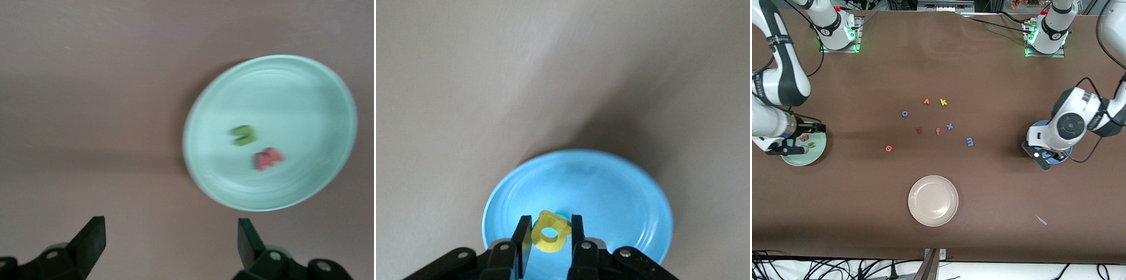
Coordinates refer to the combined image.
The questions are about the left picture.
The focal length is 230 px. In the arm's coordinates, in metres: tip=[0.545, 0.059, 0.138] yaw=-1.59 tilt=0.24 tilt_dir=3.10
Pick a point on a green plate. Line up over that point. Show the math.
Green plate: pixel (304, 81)
Where the gripper would land: (179, 148)
Error right in the picture ≈ 0.143 m
Error up in the picture ≈ 0.087 m
Picture right, in the arm's axes = (cos(yaw), sin(yaw)) = (cos(-1.59), sin(-1.59)) = (-0.019, -1.000)
Picture up, in the arm's axes = (-sin(yaw), cos(yaw)) = (1.000, -0.019)
Move = error right × picture right + error up × picture up = 0.143 × (-0.019, -1.000) + 0.087 × (1.000, -0.019) = (0.084, -0.145) m
New position = tip + move = (0.545, 0.059) + (0.084, -0.145) = (0.629, -0.086) m
Length of the move = √(0.084² + (-0.145)²) = 0.168 m
Lined up already (within 0.02 m)? 0.168 ≥ 0.02, so no
